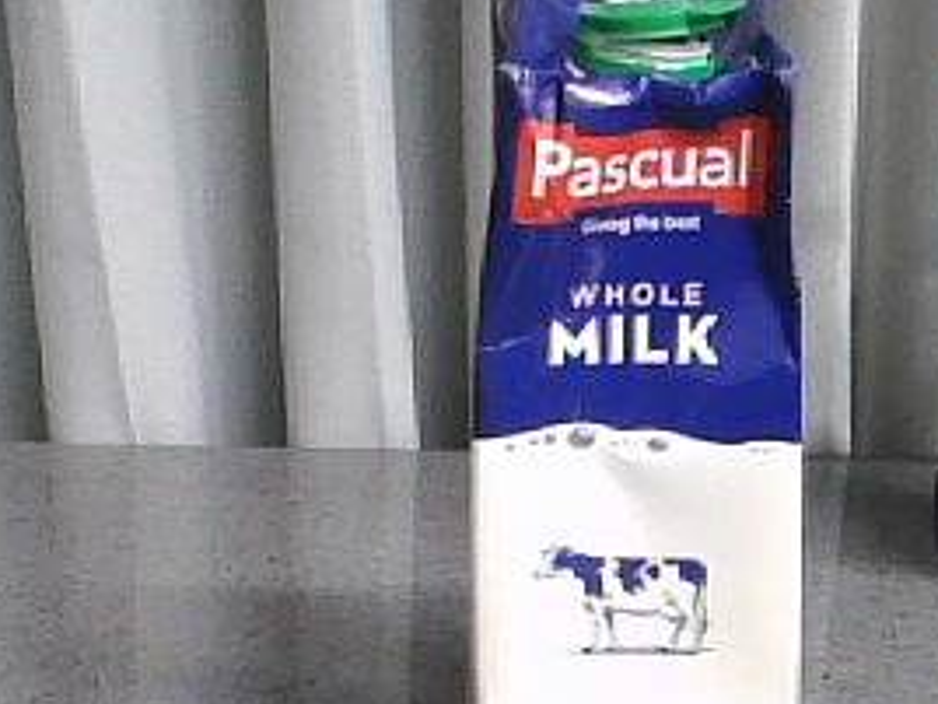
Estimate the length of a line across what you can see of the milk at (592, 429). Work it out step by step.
True span ~ 7.0 cm
Edge pixels: (474, 428), (800, 432)
Span in the image = sqrt((800 - 474)**2 + (432 - 428)**2) = 326 px
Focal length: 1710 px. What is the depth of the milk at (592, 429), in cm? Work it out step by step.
Distance from the camera = focal length * true span / span in the image = 1710 * 7.0 / 326 = 36.7 cm
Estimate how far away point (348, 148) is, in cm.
73.5
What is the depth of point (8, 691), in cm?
50.9
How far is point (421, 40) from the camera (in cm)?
74.4
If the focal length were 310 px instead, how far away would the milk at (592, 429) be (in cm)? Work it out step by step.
Distance from the camera = focal length * true span / span in the image = 310 * 7.0 / 326 = 6.7 cm
